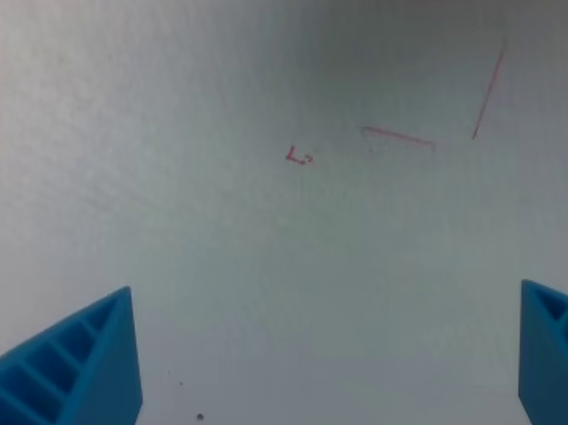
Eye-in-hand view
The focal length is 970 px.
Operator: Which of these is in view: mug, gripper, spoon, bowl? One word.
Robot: gripper
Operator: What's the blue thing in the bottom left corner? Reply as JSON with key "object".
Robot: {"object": "gripper finger"}
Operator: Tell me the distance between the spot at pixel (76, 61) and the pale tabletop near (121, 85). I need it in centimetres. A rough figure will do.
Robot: 2
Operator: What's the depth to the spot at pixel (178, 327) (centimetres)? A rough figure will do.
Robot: 46
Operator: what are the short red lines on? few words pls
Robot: on the pale flat surface
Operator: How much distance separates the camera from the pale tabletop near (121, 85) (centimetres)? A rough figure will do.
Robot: 42
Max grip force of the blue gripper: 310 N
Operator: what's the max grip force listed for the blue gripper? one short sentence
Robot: The blue gripper's max grip force is 310 N.
